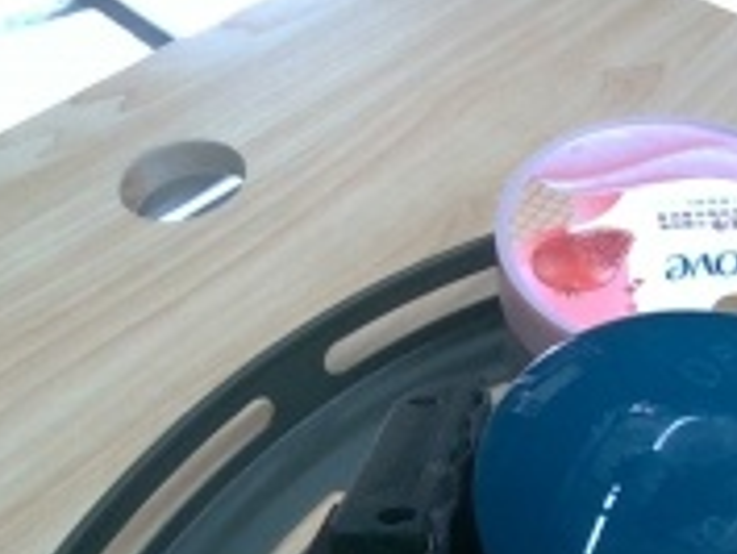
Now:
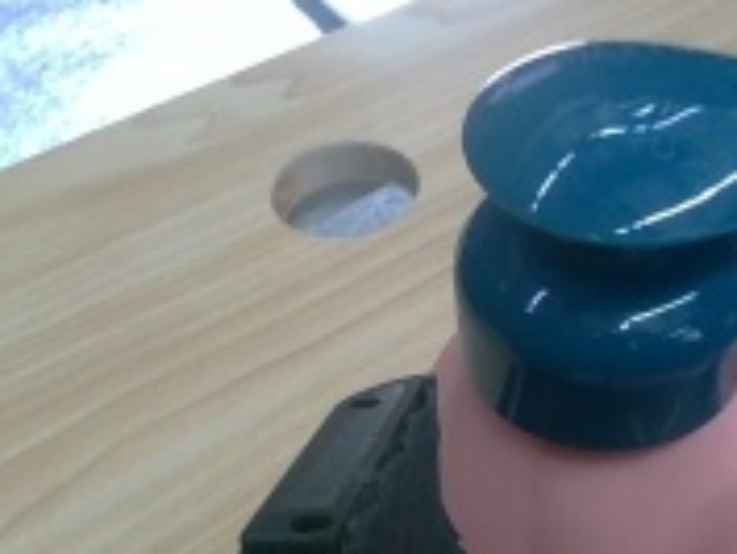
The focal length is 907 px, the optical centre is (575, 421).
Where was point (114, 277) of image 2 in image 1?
out of view
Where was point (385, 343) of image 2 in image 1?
[230, 296]
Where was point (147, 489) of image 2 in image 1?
[45, 432]
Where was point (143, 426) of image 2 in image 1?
[34, 386]
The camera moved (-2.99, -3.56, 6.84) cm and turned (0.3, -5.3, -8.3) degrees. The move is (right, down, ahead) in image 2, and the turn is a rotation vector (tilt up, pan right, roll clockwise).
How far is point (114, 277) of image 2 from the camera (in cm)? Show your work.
Match in image 1: out of view, so can't triangulate
Estimated depth ≈ 28.2 cm
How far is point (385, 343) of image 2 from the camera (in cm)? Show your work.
Match in image 1: (230, 296)
Lens distortion: small
Without the rotation = (230, 296) rotated by (-0.3, 5.3, 8.3) degrees = (343, 263)
Shift in y = 263 - 343 = -80 px
Pixels from centre = 263 - 421 = -158 px
Depth = (focal length * move down - pixels from centre * move ahead) / shift = (907 * (-3.56) - (-158) * 6.84) / (-80) = (-3228.92 - (-1080.72)) / (-80) = -2148.2 / (-80) = 26.9 cm
